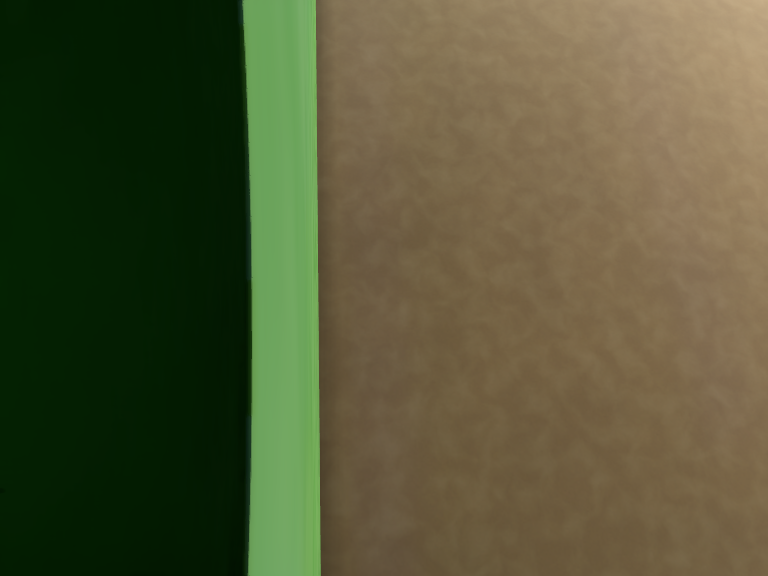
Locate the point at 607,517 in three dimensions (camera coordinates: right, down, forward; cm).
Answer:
(38.1, 39.1, 107.7)

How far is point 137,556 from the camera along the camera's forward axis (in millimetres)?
352

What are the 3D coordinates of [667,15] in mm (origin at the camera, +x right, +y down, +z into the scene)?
(683, -656, 1523)

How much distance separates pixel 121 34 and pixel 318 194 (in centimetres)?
92.6

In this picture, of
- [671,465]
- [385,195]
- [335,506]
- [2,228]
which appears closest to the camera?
[2,228]

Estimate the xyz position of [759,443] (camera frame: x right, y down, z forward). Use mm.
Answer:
(683, 283, 1150)

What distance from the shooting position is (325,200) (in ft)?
4.109

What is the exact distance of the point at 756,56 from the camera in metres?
1.500

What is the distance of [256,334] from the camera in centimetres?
2.1

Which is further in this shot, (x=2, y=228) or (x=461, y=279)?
(x=461, y=279)

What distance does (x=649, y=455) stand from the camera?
3.685 ft

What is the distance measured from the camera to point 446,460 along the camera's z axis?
1.088m

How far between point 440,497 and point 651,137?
89.8cm

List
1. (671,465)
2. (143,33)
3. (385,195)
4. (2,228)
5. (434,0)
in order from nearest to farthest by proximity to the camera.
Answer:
(2,228), (143,33), (671,465), (385,195), (434,0)

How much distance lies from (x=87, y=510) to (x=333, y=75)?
1.224m

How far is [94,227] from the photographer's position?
0.289 metres

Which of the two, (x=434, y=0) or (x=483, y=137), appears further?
(x=434, y=0)

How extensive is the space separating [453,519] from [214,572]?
1.774ft

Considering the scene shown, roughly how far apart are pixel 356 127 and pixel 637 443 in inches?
32.32

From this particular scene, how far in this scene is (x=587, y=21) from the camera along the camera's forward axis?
58.74 inches

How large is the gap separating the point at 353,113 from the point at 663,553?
1.012m

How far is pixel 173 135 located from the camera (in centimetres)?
44.9

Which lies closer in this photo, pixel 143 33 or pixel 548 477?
pixel 143 33
